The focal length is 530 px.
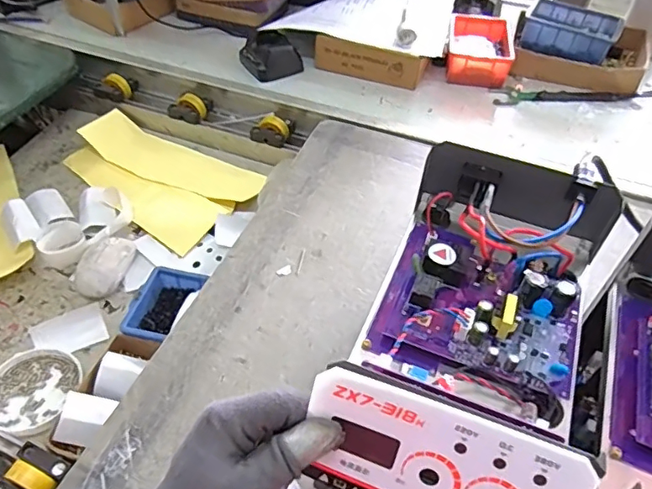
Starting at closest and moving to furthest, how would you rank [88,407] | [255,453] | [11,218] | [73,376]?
[255,453], [88,407], [73,376], [11,218]

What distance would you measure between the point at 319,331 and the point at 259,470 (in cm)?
25.7

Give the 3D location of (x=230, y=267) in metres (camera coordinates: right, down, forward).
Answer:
(-0.105, 0.026, 0.586)

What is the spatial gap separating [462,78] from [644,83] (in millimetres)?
288

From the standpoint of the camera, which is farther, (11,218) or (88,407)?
(11,218)

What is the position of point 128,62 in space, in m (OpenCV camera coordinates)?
(-0.335, -0.308, 0.898)

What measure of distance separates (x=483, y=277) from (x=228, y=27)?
0.74m

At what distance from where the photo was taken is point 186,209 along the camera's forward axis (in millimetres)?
720

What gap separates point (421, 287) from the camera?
1.258ft

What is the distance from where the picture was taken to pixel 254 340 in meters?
0.53

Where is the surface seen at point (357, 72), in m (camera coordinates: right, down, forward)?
(0.050, -0.272, 0.849)

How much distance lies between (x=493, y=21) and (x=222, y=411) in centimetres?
85.5

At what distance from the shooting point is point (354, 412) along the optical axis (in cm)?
29.2

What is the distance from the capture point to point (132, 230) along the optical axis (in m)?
0.73

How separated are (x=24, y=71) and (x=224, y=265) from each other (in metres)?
0.50

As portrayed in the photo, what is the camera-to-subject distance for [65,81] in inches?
32.76

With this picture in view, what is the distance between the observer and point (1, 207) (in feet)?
2.39

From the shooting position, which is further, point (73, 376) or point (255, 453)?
point (73, 376)

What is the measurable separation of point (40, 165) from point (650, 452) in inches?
33.00

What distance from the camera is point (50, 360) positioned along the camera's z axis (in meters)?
0.58

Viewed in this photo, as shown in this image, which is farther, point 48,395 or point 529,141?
point 529,141

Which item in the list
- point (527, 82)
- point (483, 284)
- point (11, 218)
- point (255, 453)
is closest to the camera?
point (255, 453)

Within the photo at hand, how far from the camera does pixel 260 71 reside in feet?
2.74
